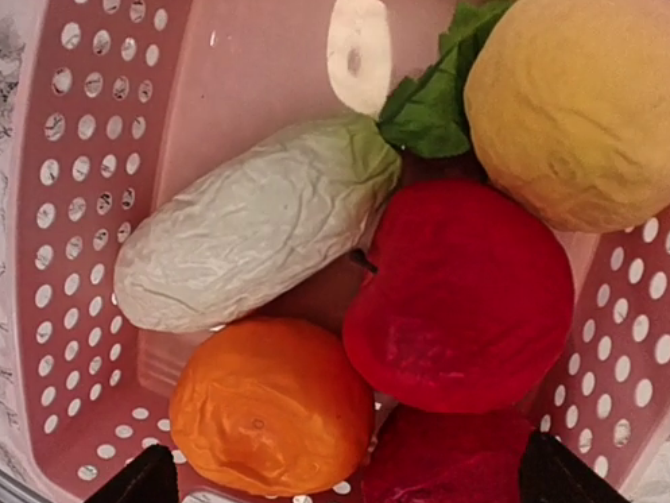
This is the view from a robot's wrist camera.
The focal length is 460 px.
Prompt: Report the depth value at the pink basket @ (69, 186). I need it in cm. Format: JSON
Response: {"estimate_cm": 14.2}

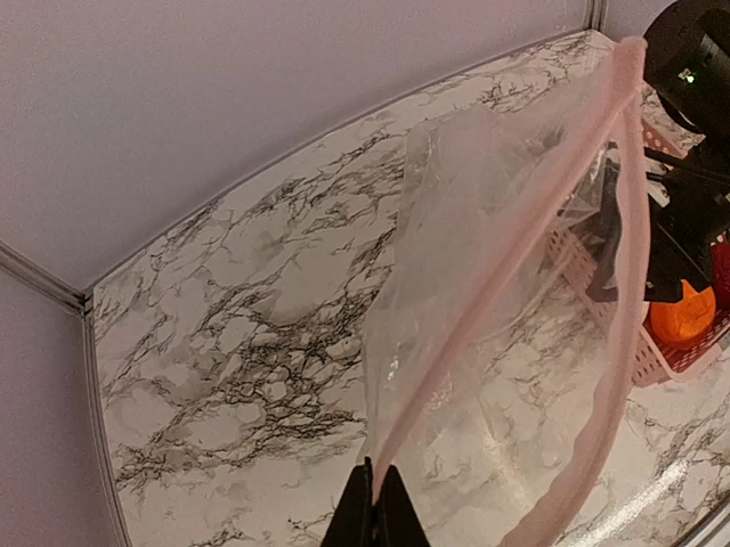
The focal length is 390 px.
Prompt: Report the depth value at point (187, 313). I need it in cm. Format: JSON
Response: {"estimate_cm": 49.3}

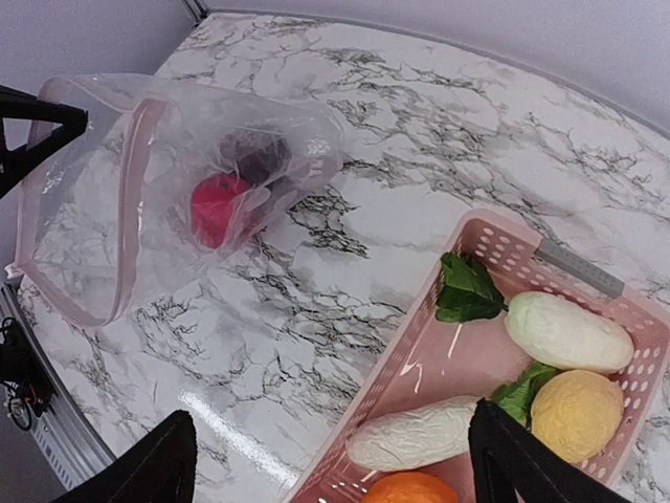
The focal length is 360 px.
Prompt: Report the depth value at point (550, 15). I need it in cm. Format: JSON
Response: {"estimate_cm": 31.0}

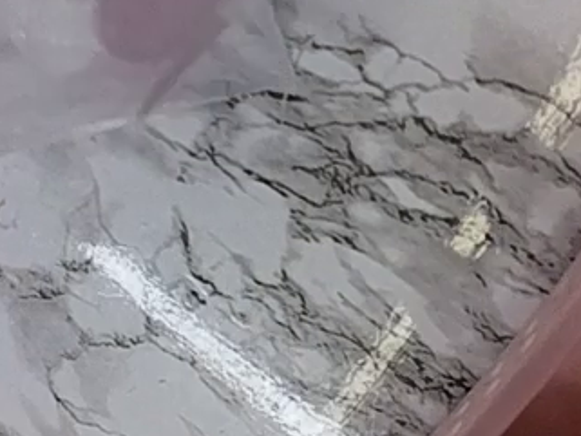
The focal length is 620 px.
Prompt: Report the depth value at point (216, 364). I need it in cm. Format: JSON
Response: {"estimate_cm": 21.4}

